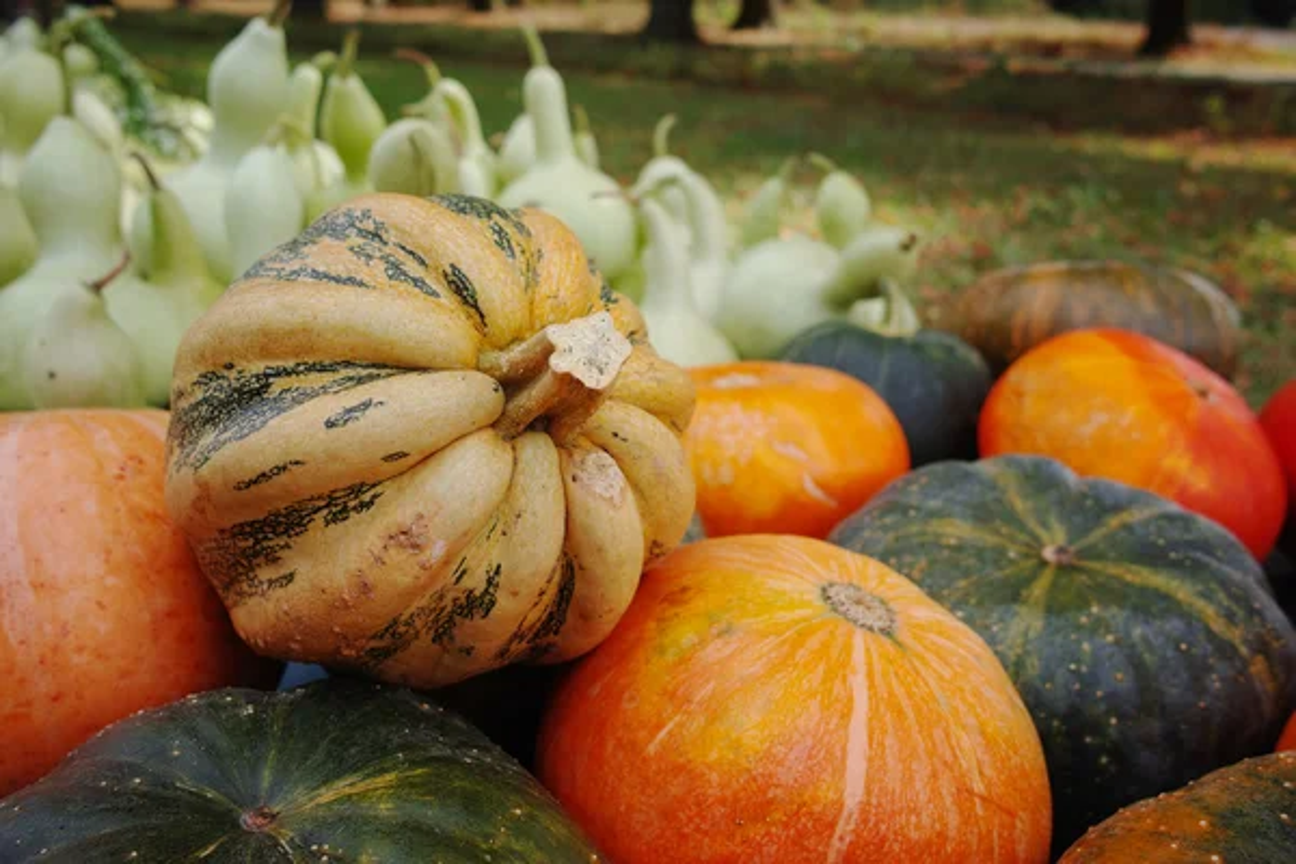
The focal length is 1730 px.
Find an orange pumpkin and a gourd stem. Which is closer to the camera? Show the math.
Orange pumpkin: at (1141, 426), depth ≈ 106.9 cm
Gourd stem: at (558, 374), depth ≈ 74.1 cm
Compare the depths: 74.1 < 106.9
Closer: gourd stem
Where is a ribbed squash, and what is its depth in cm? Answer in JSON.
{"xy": [426, 441], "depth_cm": 74.9}
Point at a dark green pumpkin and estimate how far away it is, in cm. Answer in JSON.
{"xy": [1098, 303], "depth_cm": 130.4}
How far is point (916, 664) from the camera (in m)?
0.815
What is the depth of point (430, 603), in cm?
75.8
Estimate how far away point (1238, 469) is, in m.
1.067
